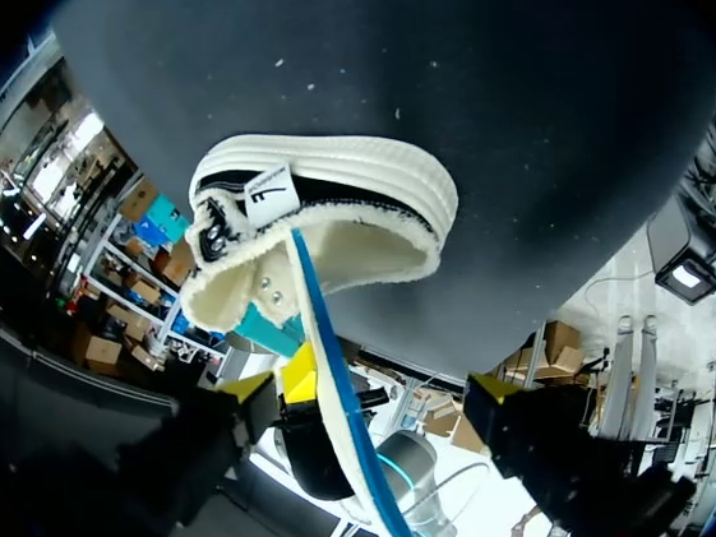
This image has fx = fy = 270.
**Question:** Quick one: depth of pixel (x=407, y=334)? Tell me briefly.
**Answer:** The z-distance from the camera to pixel (x=407, y=334) is 0.479 m.

**Question:** Quick one: depth of pixel (x=282, y=273)? Tell me briefly.
**Answer:** The z-distance from the camera to pixel (x=282, y=273) is 0.208 m.

**Question:** Quick one: depth of pixel (x=391, y=339)? Tell me briefly.
**Answer:** The z-distance from the camera to pixel (x=391, y=339) is 0.580 m.

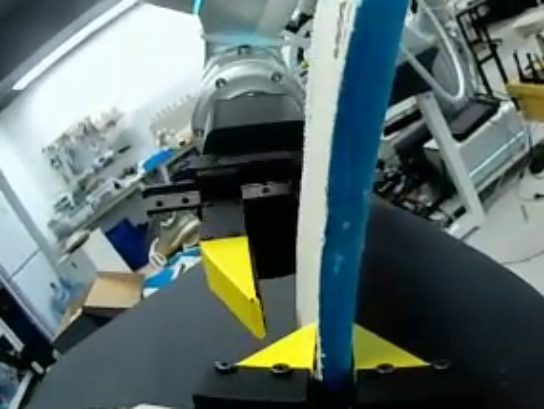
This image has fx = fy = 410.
**Question:** Quick one: depth of pixel (x=180, y=100)? Tell me briefly.
**Answer:** The z-distance from the camera to pixel (x=180, y=100) is 4.579 m.

**Question:** Quick one: depth of pixel (x=489, y=169)? Tell me briefly.
**Answer:** The z-distance from the camera to pixel (x=489, y=169) is 1.536 m.

**Question:** Quick one: depth of pixel (x=209, y=318)? Tell me briefly.
**Answer:** The z-distance from the camera to pixel (x=209, y=318) is 0.471 m.

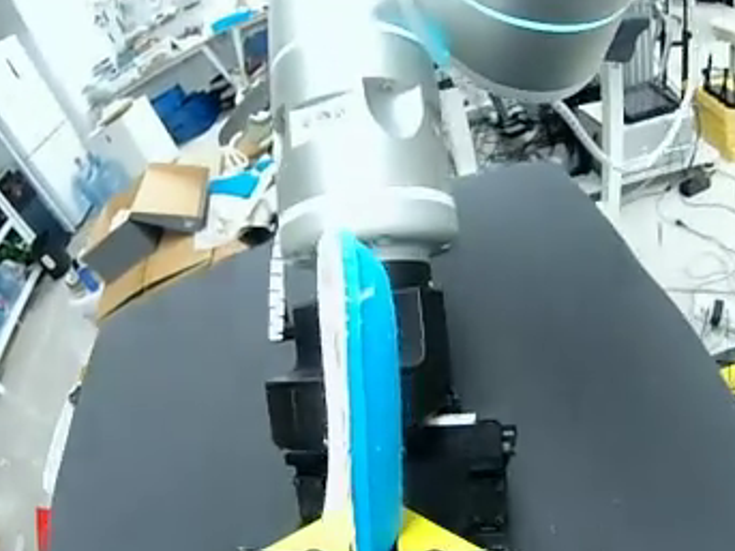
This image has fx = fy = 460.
**Question:** Quick one: depth of pixel (x=697, y=76)? Tell me briefly.
**Answer:** The z-distance from the camera to pixel (x=697, y=76) is 1.609 m.

**Question:** Quick one: depth of pixel (x=142, y=286)? Tell me briefly.
**Answer:** The z-distance from the camera to pixel (x=142, y=286) is 1.119 m.

**Question:** Quick one: depth of pixel (x=446, y=179)? Tell me briefly.
**Answer:** The z-distance from the camera to pixel (x=446, y=179) is 0.227 m.

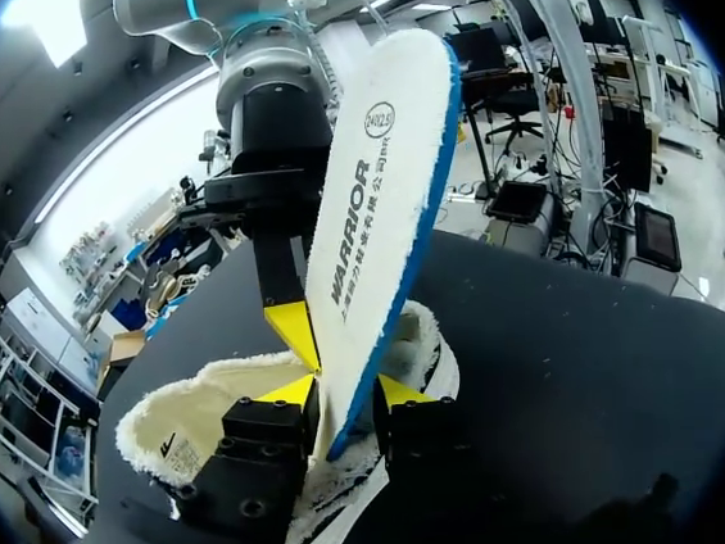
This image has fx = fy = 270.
**Question:** Quick one: depth of pixel (x=510, y=153)? Tell me briefly.
**Answer:** The z-distance from the camera to pixel (x=510, y=153) is 1.850 m.

**Question:** Quick one: depth of pixel (x=145, y=243)? Tell me briefly.
**Answer:** The z-distance from the camera to pixel (x=145, y=243) is 3.022 m.

**Question:** Quick one: depth of pixel (x=336, y=208)? Tell me briefly.
**Answer:** The z-distance from the camera to pixel (x=336, y=208) is 0.098 m.

